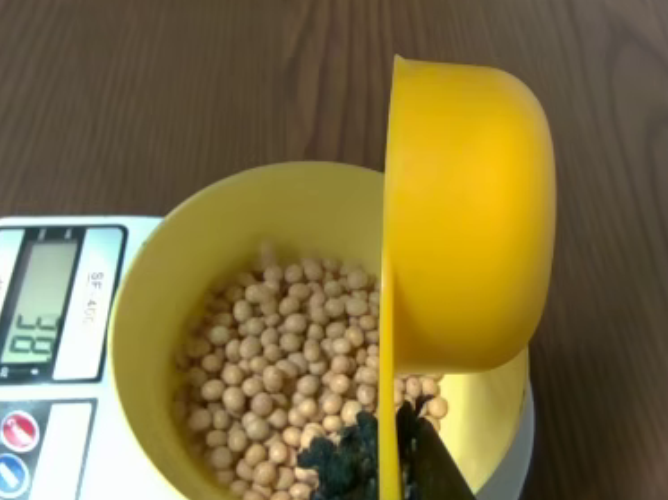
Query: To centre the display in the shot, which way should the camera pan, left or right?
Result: left
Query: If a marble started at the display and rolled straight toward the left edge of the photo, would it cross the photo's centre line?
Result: no
